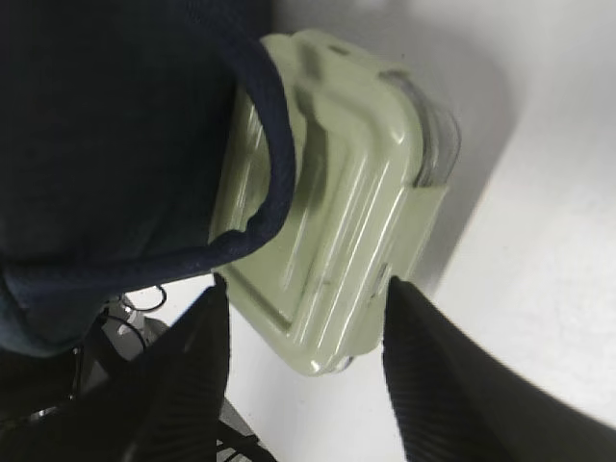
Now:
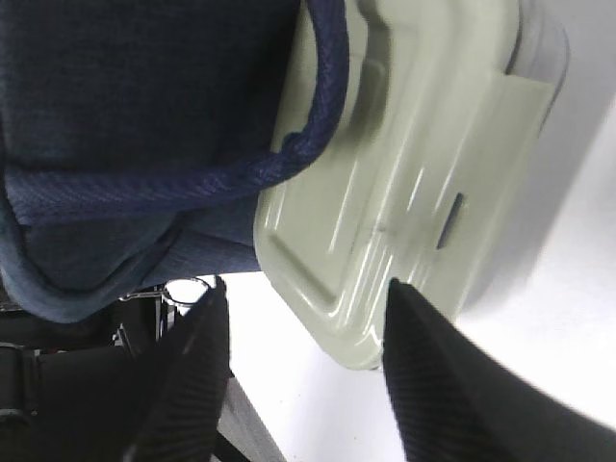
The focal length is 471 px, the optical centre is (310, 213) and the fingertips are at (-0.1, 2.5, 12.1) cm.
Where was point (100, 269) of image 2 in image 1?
[86, 322]
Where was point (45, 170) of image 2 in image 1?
[43, 267]
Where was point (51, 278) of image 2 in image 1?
[47, 339]
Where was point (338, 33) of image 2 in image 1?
[286, 143]
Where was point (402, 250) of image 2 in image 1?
[343, 298]
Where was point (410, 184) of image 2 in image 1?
[348, 254]
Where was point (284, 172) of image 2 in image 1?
[250, 250]
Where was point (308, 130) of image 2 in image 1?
[266, 216]
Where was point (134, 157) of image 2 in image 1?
[108, 231]
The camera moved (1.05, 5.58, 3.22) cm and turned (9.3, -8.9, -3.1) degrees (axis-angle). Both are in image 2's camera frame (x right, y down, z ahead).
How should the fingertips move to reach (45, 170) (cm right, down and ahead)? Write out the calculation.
Match in image 1: (43, 267)
Lens distortion: small
Corrected for the turn = (43, 267) rotated by (-9.3, 8.9, 3.1) degrees = (122, 328)
Disparity in y = 328 − 170 = 158 px
Pixels from centre = 328 − 213 = 115 px
Depth = (focal length × move down − pixels from centre × move ahead) / disparity = (471 × 5.58 − 115 × 3.22) / 158 = (2628.18 − 370.3) / 158 = 2257.88 / 158 = 14.3 cm
Right of the camera = (x − centre x) × depth / focal length = (45 − 310) × 14.3 / 471 = -8.0 cm
Down from the camera = (y − centre y) × depth / focal length = (170 − 213) × 14.3 / 471 = -1.3 cm
Offset = (right, down, depth) − fingertips = (-8.0, -1.3, 14.3) − (-0.1, 2.5, 12.1) = (-7.9, -3.8, 2.2) cm
Would the fingertips close on that exact spot? no
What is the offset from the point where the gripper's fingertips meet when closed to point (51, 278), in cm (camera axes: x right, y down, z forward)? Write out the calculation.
Match in image 1: (47, 339)
Lens distortion: small
Corrected for the turn = (47, 339) rotated by (-9.3, 8.9, 3.1) degrees = (117, 400)
Disparity in y = 400 − 278 = 122 px
Pixels from centre = 400 − 213 = 187 px
Depth = (focal length × move down − pixels from centre × move ahead) / disparity = (471 × 5.58 − 187 × 3.22) / 122 = (2628.18 − 602.14) / 122 = 2026.04 / 122 = 16.6 cm
Right of the camera = (x − centre x) × depth / focal length = (51 − 310) × 16.6 / 471 = -9.1 cm
Down from the camera = (y − centre y) × depth / focal length = (278 − 213) × 16.6 / 471 = 2.3 cm
Offset = (right, down, depth) − fingertips = (-9.1, 2.3, 16.6) − (-0.1, 2.5, 12.1) = (-9.0, -0.2, 4.5) cm
Would the fingertips close on that exact spot? no
